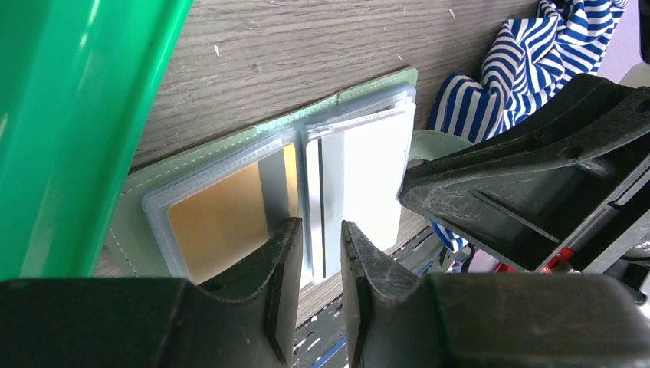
The forward distance from the fingertips along the gripper's pointing direction to the blue-and-white striped cloth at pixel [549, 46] is 15.9 cm.
To be in line with the blue-and-white striped cloth, the fingertips should slide 17.3 cm right.
